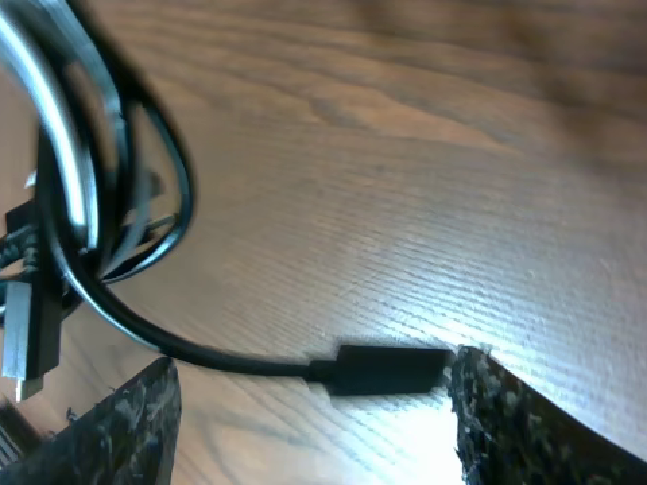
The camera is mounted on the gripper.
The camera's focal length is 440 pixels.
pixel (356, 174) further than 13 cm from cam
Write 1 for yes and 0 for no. 1
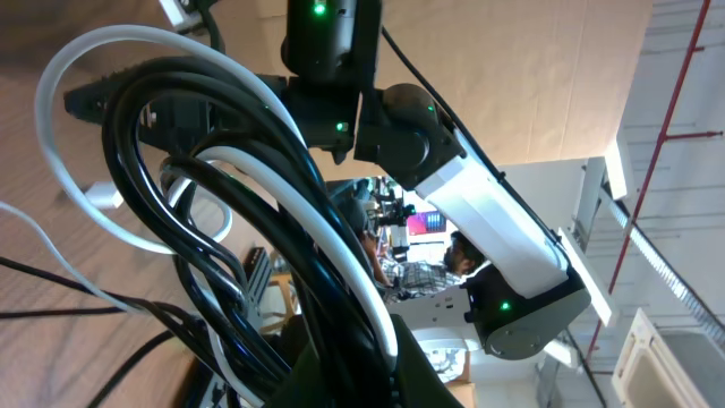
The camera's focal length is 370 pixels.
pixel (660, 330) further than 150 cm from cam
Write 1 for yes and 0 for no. 1
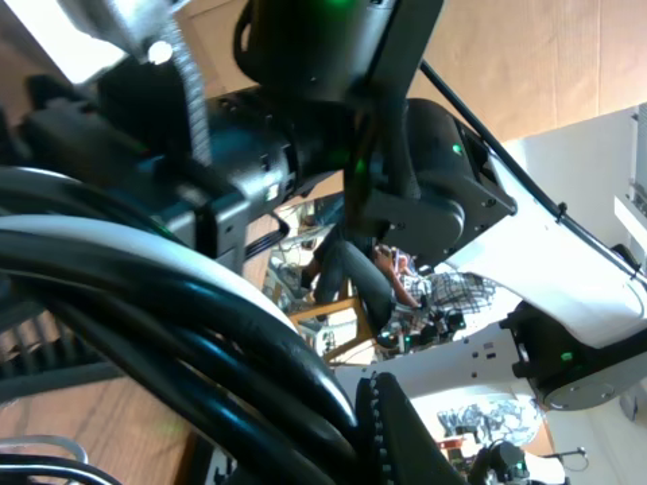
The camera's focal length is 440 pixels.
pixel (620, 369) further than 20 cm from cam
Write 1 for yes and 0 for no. 1
